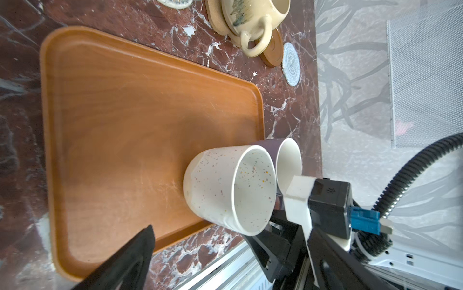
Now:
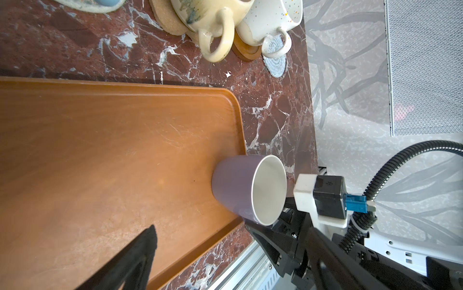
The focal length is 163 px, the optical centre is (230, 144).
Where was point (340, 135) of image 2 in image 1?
[345, 149]
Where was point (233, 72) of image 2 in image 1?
[259, 73]
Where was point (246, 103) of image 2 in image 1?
[266, 100]
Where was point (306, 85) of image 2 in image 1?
[315, 98]
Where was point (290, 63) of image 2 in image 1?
[303, 76]
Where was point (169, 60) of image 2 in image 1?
[214, 52]
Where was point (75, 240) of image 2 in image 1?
[137, 172]
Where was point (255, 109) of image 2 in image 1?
[273, 107]
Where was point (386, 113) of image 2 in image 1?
[388, 130]
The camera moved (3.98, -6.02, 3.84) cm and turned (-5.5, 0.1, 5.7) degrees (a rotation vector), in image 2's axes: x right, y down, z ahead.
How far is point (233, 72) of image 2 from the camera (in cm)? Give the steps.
In image 1: (259, 73)
Lens distortion: small, but non-square pixels can throw off triangulation
Depth ≈ 30.7 cm
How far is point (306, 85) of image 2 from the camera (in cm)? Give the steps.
In image 1: (315, 98)
Lens distortion: small
With the camera's turn undone = (315, 98) rotated by (5.5, -0.1, -5.7) degrees = (312, 72)
Parallax in y = 72 - 85 = -13 px
Pixels from centre = 72 - 144 = -72 px
Depth = (focal length × move down - pixels from centre × move ahead) / parallax = (163 × (-6.02) - (-72) × 3.84) / (-13) = (-981.26 - (-276.48)) / (-13) = -704.78 / (-13) = 54.2 cm
